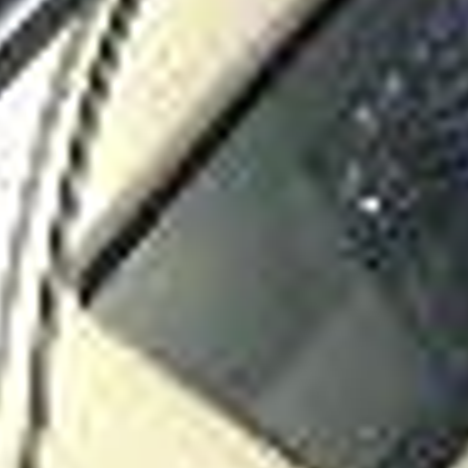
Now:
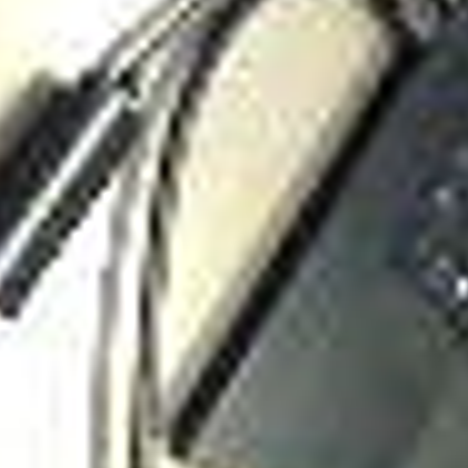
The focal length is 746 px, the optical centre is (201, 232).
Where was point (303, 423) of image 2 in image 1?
[206, 301]
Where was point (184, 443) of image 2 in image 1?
[92, 295]
